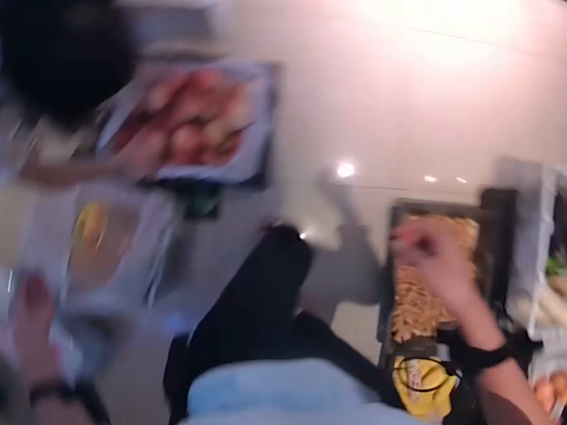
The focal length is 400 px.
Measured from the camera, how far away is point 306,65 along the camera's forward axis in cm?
128.8

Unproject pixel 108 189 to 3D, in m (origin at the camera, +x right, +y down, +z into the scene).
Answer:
(-0.486, -0.053, 1.016)

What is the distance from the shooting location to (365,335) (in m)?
1.24

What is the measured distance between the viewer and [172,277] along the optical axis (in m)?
1.20

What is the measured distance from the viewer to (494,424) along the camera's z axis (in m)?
0.36

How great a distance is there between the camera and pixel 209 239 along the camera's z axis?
1.27 metres

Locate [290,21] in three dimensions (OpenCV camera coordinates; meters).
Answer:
(0.006, -0.656, 1.258)

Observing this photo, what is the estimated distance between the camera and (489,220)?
121.4 centimetres

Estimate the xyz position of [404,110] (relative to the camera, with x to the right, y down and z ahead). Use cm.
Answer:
(39.2, -33.5, 122.0)

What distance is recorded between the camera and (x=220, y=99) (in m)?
1.00

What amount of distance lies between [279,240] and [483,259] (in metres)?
0.72

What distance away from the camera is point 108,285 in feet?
3.52

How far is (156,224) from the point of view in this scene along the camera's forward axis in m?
1.08
